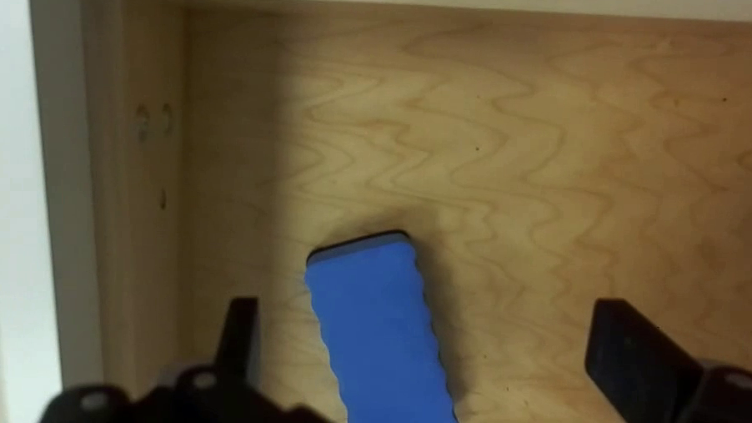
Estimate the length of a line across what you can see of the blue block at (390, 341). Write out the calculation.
Physical size ≈ 5.4 cm
Edge pixels: (330, 356), (432, 331)
Apparent size = √((432 - 330)² + (356 - 331)²) = 105 px
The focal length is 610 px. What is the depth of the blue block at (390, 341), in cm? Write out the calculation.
Depth = focal length · physical size / apparent size = 610 · 5.4 / 105 = 31.4 cm
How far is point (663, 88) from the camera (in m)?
0.283
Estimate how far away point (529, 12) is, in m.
0.196
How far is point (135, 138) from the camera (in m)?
0.199
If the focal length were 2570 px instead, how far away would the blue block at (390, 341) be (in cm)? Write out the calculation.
Depth = focal length · physical size / apparent size = 2570 · 5.4 / 105 = 132.2 cm
